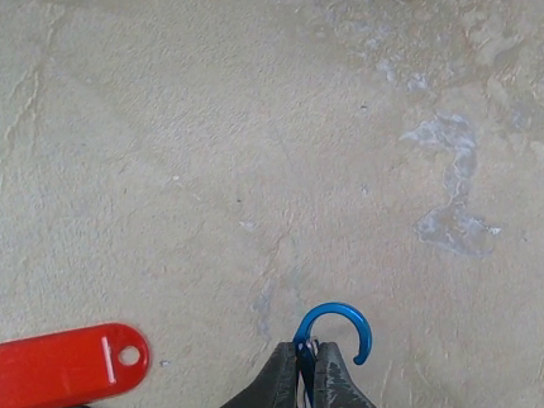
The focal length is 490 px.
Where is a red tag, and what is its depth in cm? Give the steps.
Pixel: (42, 374)
Edge pixels: (50, 335), (64, 406)
Size in pixels = sqrt((64 - 50)**2 + (406 - 335)**2) = 72 px
Physical size ~ 2.1 cm
Depth = focal length * physical size / size in pixels = 490 * 2.1 / 72 = 14.3 cm
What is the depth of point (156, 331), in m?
0.158
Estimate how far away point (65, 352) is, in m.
0.147
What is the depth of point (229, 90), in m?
0.172
